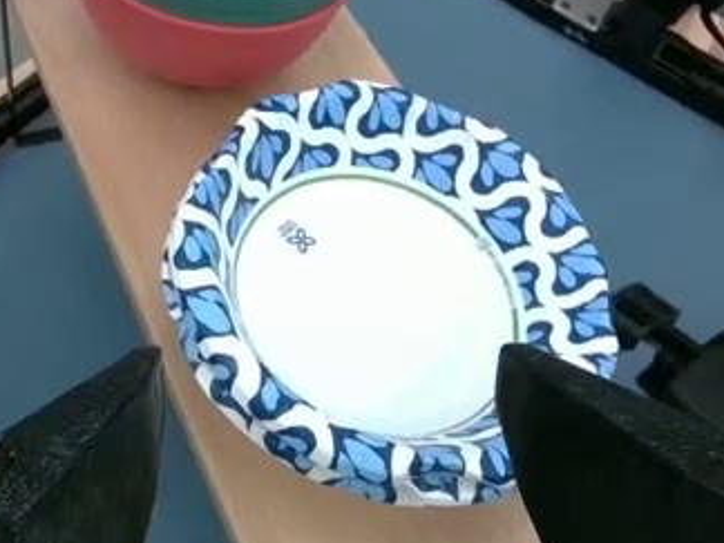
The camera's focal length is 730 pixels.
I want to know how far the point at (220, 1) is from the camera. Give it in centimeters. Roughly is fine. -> 29 centimeters
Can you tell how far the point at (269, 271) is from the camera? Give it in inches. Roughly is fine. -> 12 inches
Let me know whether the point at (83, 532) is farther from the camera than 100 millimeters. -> no
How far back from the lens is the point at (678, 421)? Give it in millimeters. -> 82 millimeters
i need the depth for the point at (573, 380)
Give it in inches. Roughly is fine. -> 4 inches
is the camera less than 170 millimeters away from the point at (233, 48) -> no
